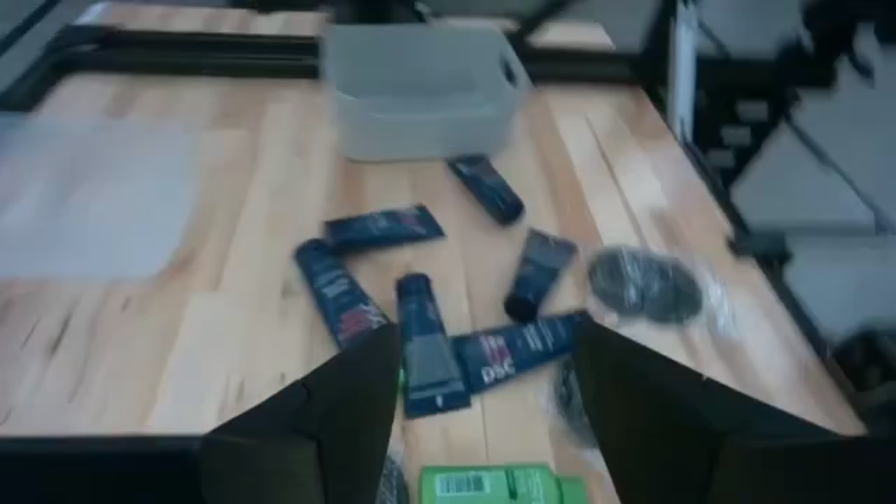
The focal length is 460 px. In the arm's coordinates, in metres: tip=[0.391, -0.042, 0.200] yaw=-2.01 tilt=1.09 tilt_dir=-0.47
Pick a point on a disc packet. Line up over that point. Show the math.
Disc packet: at (644, 280)
Spot straight below the gripper: below the picture
Offset right in the picture ~ 0.164 m
Offset up in the picture ~ 0.185 m
Picture right, in the arm's axes = (cos(yaw), sin(yaw)) = (cos(-2.01), sin(-2.01)) = (-0.425, -0.905)
Picture up, in the arm's axes = (-sin(yaw), cos(yaw)) = (0.905, -0.425)
Move = offset right * picture right + offset up * picture up = 0.164 * (-0.425, -0.905) + 0.185 * (0.905, -0.425) = (0.098, -0.227) m
Target = tip + move = (0.391, -0.042) + (0.098, -0.227) = (0.489, -0.269) m
Length of the move = sqrt(0.098**2 + (-0.227)**2) = 0.247 m
Lined up before moving (within 0.02 m)? 0.247 >= 0.02, so no
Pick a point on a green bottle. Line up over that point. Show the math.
Green bottle: at (483, 485)
Spot straight below the gripper: below the picture
Offset right in the picture ~ 0.018 m
Offset up in the picture ~ 0.017 m
Picture right, in the arm's axes = (cos(yaw), sin(yaw)) = (cos(-2.01), sin(-2.01)) = (-0.425, -0.905)
Picture up, in the arm's axes = (-sin(yaw), cos(yaw)) = (0.905, -0.425)
Move = offset right * picture right + offset up * picture up = 0.018 * (-0.425, -0.905) + 0.017 * (0.905, -0.425) = (0.008, -0.024) m
Target = tip + move = (0.391, -0.042) + (0.008, -0.024) = (0.399, -0.066) m
Length of the move = sqrt(0.008**2 + (-0.024)**2) = 0.025 m
Lined up before moving (within 0.02 m)? 0.025 >= 0.02, so no
